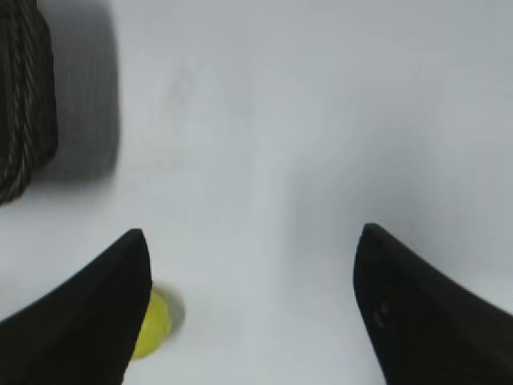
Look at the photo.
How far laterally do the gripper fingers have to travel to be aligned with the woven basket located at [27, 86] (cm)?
left 16.6 cm

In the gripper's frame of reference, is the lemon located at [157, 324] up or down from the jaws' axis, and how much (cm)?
down 18.3 cm

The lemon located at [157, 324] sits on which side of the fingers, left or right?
left

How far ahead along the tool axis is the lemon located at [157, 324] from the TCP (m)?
about 0.161 m

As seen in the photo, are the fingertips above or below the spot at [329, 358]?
above

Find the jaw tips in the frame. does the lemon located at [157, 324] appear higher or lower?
lower

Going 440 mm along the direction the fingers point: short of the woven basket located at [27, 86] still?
no

